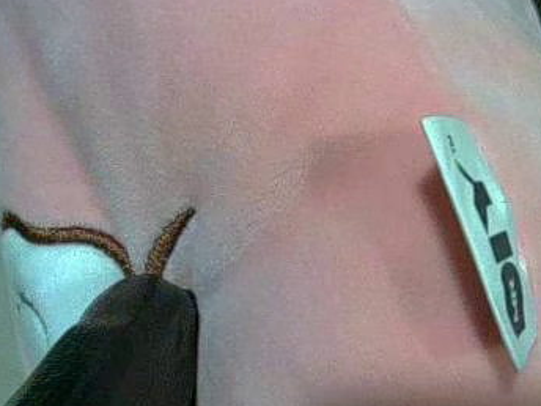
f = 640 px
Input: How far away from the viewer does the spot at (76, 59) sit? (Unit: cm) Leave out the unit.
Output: 11.4
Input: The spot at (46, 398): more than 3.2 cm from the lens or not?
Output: yes
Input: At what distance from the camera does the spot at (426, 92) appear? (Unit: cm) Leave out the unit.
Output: 8.9
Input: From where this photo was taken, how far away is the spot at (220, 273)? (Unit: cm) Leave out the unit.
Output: 9.6
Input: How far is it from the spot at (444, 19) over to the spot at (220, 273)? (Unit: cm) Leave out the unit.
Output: 5.2
